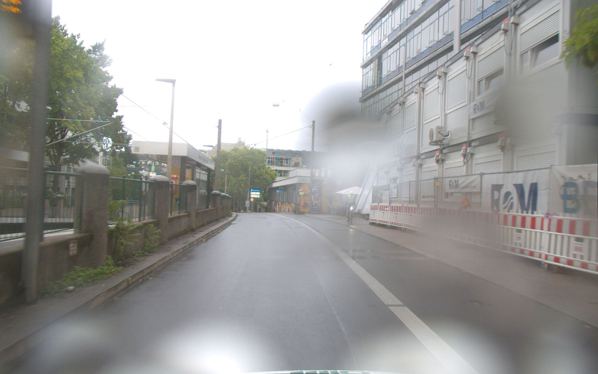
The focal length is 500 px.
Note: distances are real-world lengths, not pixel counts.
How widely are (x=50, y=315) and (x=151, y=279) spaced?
9.70 feet

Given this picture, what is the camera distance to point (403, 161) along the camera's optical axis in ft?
73.1

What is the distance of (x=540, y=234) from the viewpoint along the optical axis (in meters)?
10.6

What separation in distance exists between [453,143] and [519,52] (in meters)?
4.68

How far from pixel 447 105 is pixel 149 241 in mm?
10939

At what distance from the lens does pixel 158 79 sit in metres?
14.7

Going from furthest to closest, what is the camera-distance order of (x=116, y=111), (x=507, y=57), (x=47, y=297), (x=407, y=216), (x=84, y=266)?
(x=116, y=111) → (x=407, y=216) → (x=507, y=57) → (x=84, y=266) → (x=47, y=297)

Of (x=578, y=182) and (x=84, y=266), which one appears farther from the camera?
(x=578, y=182)

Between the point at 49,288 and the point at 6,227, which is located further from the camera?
the point at 49,288

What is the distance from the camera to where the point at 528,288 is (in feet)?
25.6

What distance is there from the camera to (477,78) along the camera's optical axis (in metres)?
14.6

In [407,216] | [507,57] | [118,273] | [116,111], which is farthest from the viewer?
[116,111]

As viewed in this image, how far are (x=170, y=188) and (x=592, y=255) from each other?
9932 millimetres

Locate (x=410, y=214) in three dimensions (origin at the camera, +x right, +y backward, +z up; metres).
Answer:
(4.34, -20.40, -1.18)

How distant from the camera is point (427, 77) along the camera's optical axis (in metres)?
19.3

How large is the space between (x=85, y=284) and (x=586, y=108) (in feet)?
31.7

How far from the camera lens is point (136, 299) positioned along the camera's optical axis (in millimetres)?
6851

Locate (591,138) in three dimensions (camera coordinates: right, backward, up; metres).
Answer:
(5.79, -10.13, 0.87)

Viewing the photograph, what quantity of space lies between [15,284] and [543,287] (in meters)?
7.30

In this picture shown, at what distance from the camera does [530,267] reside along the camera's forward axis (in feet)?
33.0

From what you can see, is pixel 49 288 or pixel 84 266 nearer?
pixel 49 288

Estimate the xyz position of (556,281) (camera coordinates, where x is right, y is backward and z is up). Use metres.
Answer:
(4.14, -8.25, -1.53)

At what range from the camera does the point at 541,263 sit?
1034 cm
